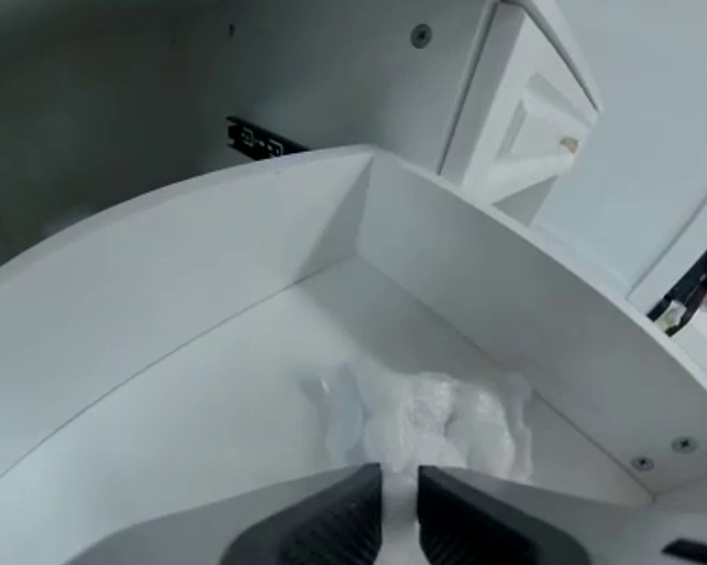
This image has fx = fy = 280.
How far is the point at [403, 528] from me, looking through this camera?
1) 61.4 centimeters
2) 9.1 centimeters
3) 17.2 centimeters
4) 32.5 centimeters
2)
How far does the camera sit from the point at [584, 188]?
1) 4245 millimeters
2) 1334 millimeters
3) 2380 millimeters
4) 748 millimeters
4)
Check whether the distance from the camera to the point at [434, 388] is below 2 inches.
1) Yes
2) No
2)
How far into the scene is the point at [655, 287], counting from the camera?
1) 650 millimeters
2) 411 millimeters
1)
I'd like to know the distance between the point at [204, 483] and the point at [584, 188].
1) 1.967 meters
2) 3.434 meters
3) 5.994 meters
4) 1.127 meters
4)
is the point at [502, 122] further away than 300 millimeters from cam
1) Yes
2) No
2)
